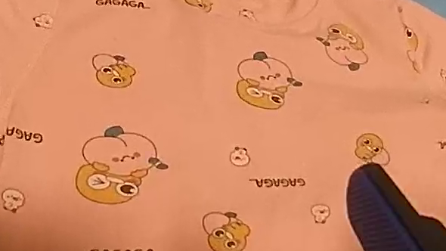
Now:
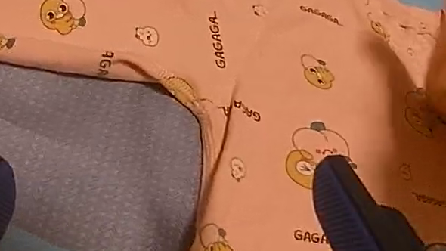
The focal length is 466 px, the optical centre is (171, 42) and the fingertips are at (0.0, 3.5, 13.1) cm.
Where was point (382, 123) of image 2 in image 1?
[203, 108]
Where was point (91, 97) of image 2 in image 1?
out of view
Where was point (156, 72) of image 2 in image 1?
out of view
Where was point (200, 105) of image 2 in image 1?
out of view
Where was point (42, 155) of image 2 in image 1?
out of view
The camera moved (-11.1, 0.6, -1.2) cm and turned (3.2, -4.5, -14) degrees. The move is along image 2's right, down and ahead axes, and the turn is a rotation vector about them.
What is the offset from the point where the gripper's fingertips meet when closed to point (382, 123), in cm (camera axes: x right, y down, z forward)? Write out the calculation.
Match in image 1: (203, 108)
Lens distortion: too large to triangulate
Depth by eye ≈ 28.0 cm
Right of the camera ≈ 13.8 cm
Down from the camera ≈ 5.4 cm
From the fingertips = (right, down, depth) - fingertips = (13.8, 5.4, 28.0) - (0.0, 3.5, 13.1) = (13.8, 1.9, 14.9) cm
Between the fingers? no
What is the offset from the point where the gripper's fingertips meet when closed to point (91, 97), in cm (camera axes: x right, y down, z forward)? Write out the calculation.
Match in image 1: out of view, so can't triangulate
Depth by eye ≈ 22.7 cm
Right of the camera ≈ -4.0 cm
Down from the camera ≈ 2.8 cm
From the fingertips = (right, down, depth) - fingertips = (-4.0, 2.8, 22.7) - (0.0, 3.5, 13.1) = (-4.0, -0.7, 9.6) cm
Between the fingers? no
